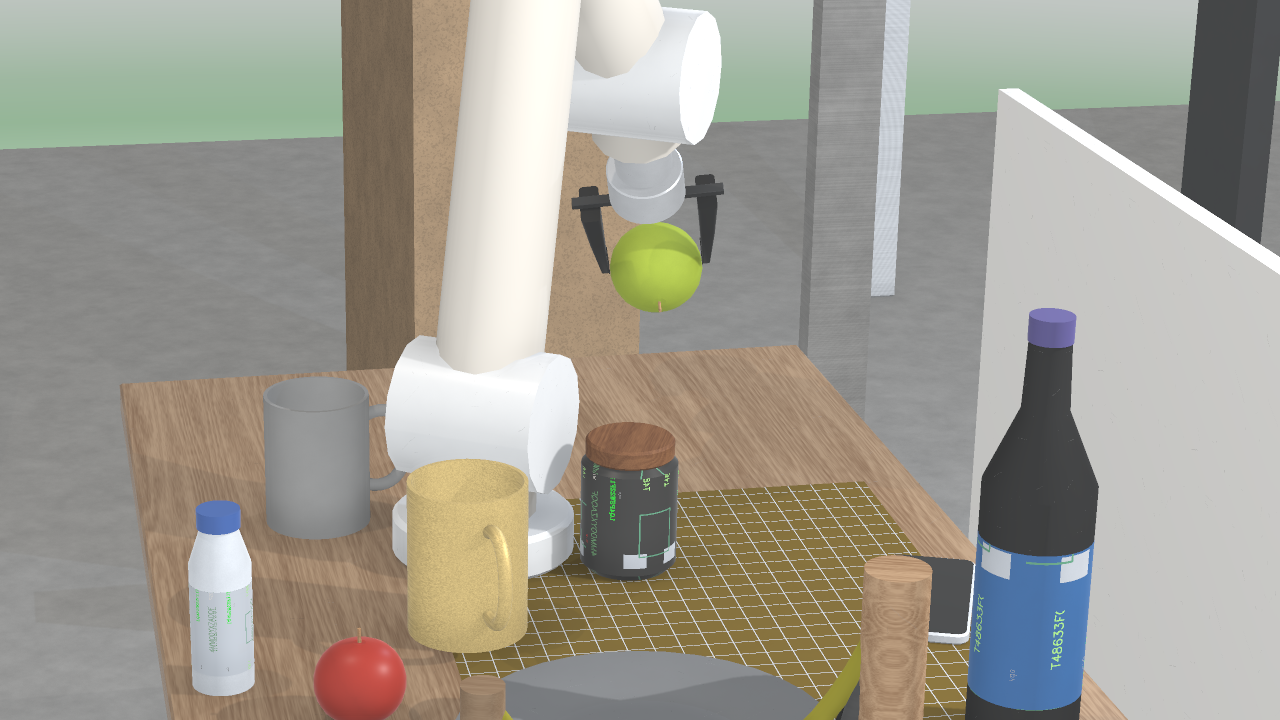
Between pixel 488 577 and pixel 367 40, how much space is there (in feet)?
7.38

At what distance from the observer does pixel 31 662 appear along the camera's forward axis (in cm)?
365.2

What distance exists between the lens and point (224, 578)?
1.81m

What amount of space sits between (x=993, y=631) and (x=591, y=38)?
24.11 inches

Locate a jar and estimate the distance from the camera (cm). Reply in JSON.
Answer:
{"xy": [629, 501], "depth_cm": 200.6}

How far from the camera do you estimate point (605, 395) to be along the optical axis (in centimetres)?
242.1

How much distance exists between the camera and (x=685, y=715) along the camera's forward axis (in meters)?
1.81

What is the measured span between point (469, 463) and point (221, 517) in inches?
8.66

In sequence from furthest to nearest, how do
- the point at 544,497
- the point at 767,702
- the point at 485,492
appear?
1. the point at 544,497
2. the point at 485,492
3. the point at 767,702

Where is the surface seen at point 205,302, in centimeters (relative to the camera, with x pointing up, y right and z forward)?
(11.1, -83.9, 515.1)

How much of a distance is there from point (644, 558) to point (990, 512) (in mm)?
374

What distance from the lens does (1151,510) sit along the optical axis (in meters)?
2.25

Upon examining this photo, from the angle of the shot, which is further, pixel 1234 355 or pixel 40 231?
pixel 40 231

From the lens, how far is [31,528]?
409.0 cm

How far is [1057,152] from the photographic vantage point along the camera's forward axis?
240.7cm

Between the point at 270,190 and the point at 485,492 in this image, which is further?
the point at 270,190

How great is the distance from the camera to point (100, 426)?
450.8cm

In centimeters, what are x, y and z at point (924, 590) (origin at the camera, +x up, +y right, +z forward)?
(-9.9, 12.3, 115.1)
